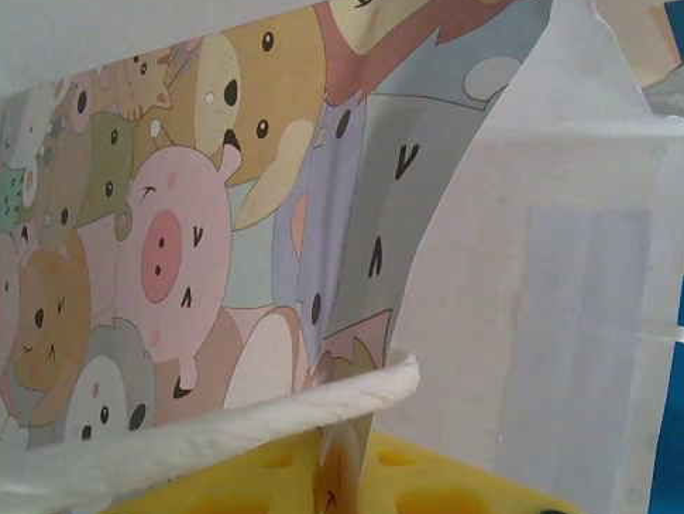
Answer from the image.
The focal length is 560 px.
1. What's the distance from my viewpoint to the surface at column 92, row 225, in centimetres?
16.5 cm or so.
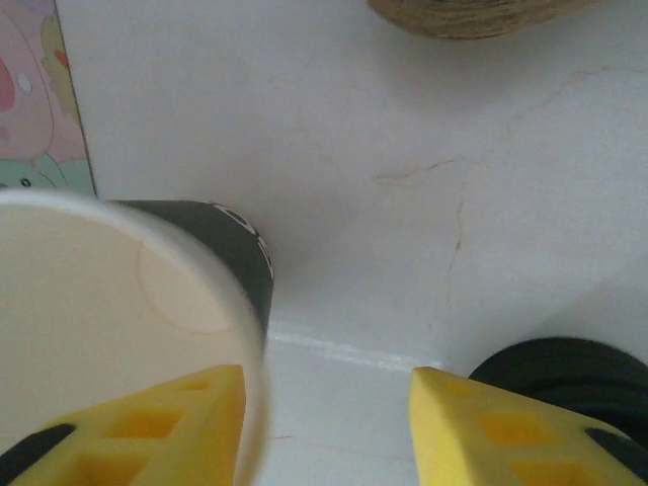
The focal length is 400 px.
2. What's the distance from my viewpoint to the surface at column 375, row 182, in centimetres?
16.9 cm or so.
